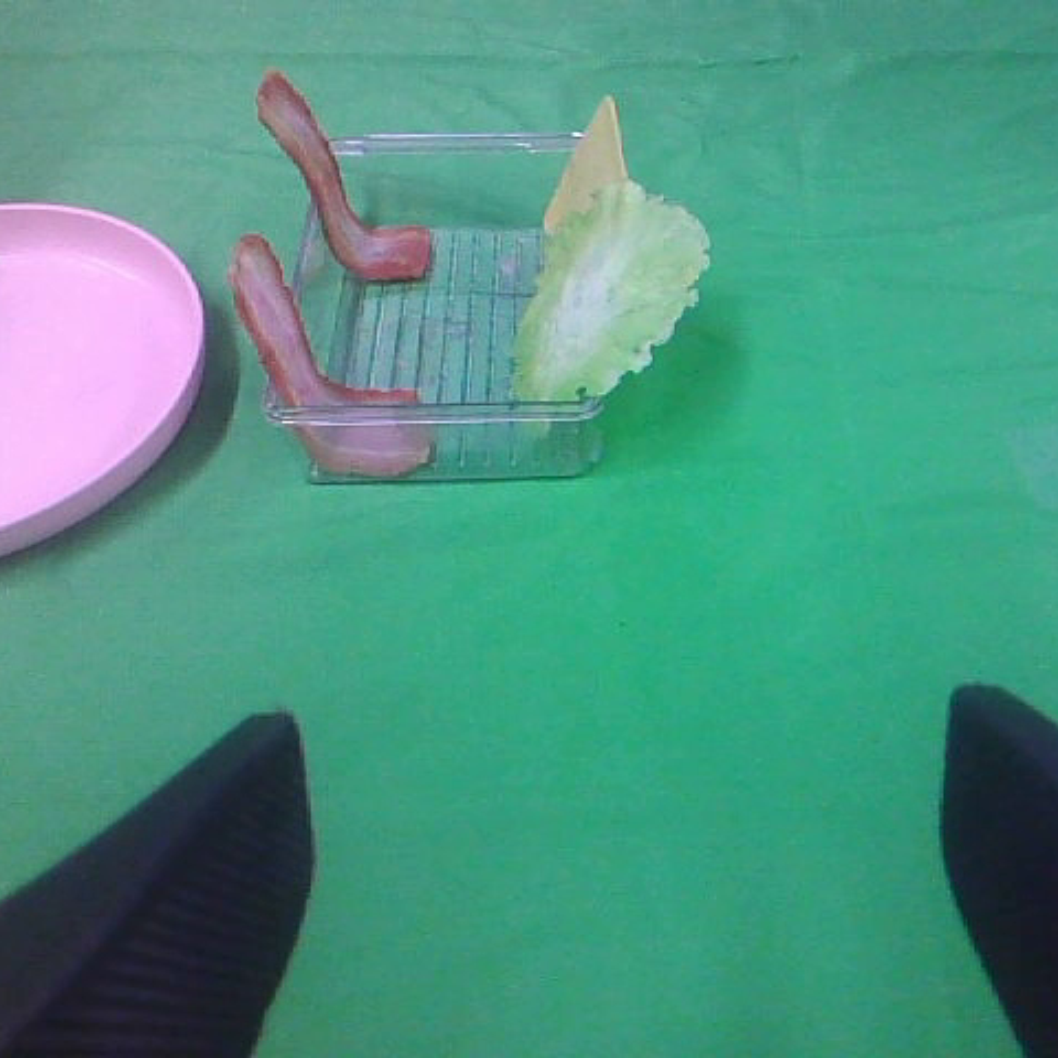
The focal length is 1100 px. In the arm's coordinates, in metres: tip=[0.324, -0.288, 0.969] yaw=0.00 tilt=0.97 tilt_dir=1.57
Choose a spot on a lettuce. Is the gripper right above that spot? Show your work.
Lettuce: pixel (622, 263)
Going straight down, the gripper lands: below the picture
Gap right in the picture: about 0.012 m
Gap up in the picture: about 0.288 m
Picture right, in the arm's axes = (cos(yaw), sin(yaw)) = (cos(0.00), sin(0.00)) = (1.000, 0.000)
Picture up, in the arm's axes = (-sin(yaw), cos(yaw)) = (0.000, 1.000)
Move = gap right * picture right + gap up * picture up = 0.012 * (1.000, 0.000) + 0.288 * (0.000, 1.000) = (0.012, 0.288) m
New position = tip + move = (0.324, -0.288) + (0.012, 0.288) = (0.336, 0.000) m
Distance to move = sqrt(0.012^2 + 0.288^2) = 0.288 m
Lined up (within 0.02 m)? 0.288 >= 0.02, so no
